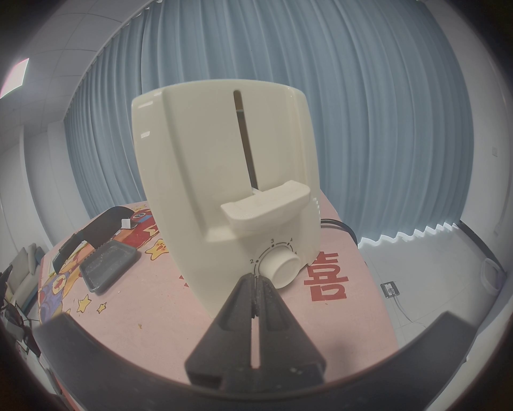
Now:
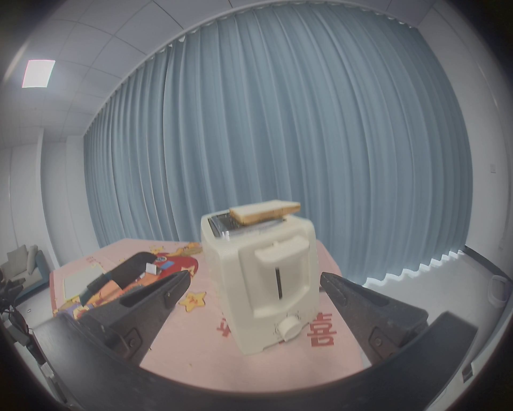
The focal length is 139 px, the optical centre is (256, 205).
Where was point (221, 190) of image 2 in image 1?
hidden
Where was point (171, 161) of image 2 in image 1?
hidden
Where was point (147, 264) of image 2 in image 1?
[123, 220]
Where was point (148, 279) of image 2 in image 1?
[123, 235]
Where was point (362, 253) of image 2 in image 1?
[358, 211]
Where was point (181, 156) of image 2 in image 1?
hidden
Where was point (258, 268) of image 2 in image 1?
[202, 123]
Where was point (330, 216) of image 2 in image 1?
[326, 169]
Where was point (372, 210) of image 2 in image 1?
[370, 166]
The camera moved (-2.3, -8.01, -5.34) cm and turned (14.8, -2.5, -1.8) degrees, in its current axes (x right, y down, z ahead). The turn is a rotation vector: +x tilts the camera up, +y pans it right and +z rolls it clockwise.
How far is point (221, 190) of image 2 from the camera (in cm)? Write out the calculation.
Match in image 1: hidden, so can't triangulate
Estimated depth ≈ 104.6 cm
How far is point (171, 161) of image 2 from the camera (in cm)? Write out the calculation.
Match in image 1: hidden, so can't triangulate
Estimated depth ≈ 107.2 cm
